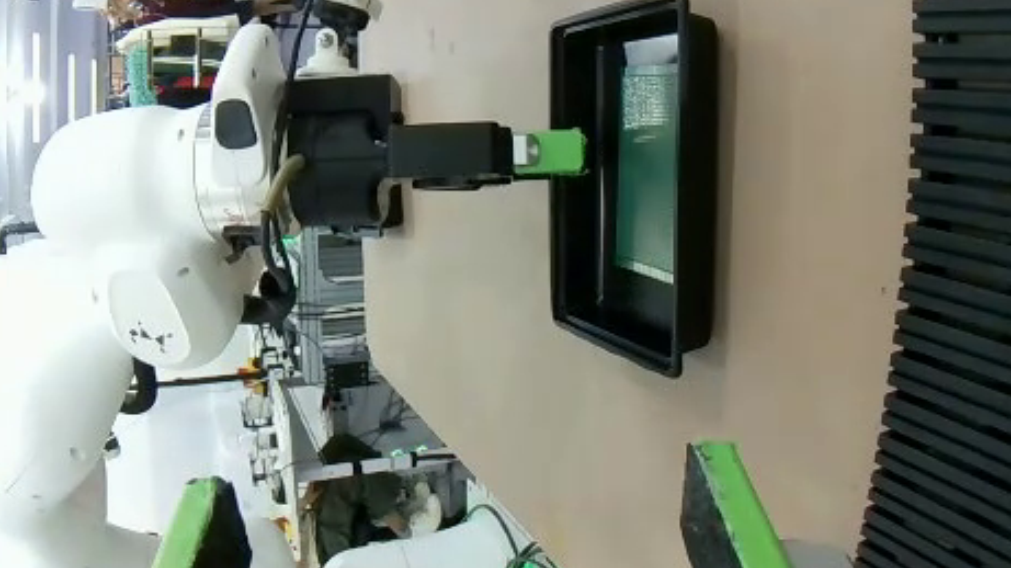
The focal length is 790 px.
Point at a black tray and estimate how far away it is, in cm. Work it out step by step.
Pixel: (637, 60)
Edge pixels: (634, 1), (634, 360)
Span in pixels = 360 - 1 = 359 px
Actual span ≈ 19.2 cm
Depth = focal length · actual span / span in pixels = 790 · 19.2 / 359 = 42.3 cm
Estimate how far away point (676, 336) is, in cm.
38.4
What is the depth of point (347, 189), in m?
0.45
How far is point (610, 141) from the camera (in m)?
0.48
